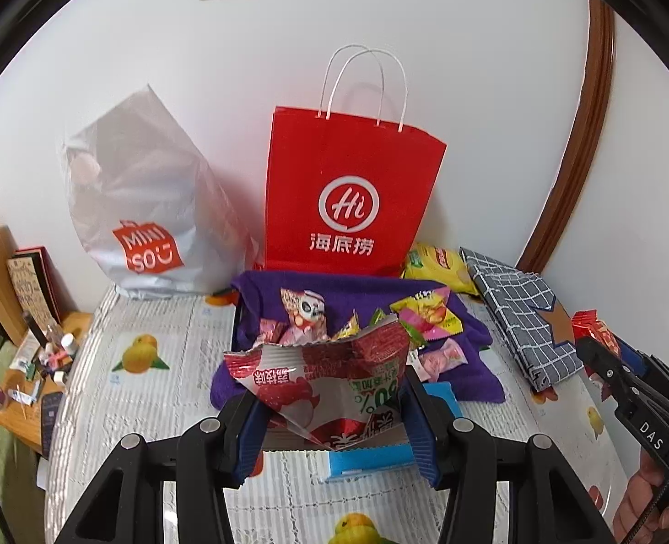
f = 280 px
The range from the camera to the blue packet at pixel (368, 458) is 20.8 centimetres.
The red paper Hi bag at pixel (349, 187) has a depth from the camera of 36.4 centimetres.
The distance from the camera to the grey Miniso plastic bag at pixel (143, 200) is 25.8 centimetres.
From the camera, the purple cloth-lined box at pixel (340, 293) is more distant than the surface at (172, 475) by 39.1 centimetres.
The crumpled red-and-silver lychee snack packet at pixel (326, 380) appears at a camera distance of 8.1 centimetres.
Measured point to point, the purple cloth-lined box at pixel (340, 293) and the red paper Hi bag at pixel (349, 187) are 16.9 centimetres apart.
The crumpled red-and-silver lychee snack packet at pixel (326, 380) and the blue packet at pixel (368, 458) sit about 18.5 centimetres from each other.
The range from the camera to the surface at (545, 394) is 34.5 centimetres.
